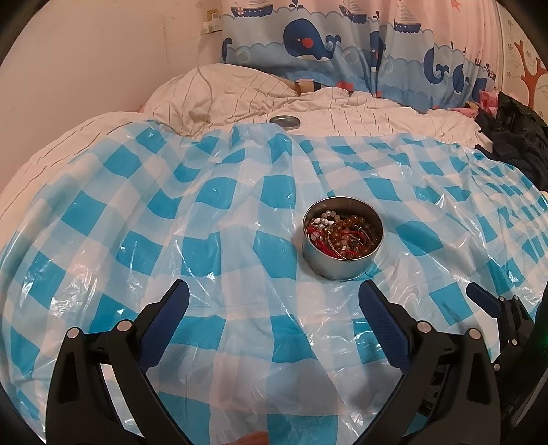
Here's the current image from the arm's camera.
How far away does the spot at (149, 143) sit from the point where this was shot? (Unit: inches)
13.5 in.

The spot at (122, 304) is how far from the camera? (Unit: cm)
19.2 cm.

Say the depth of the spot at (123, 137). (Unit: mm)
290 mm.

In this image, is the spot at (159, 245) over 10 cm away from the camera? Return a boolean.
True

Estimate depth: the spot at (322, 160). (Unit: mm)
422 mm.

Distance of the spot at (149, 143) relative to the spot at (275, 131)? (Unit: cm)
25.2 cm.

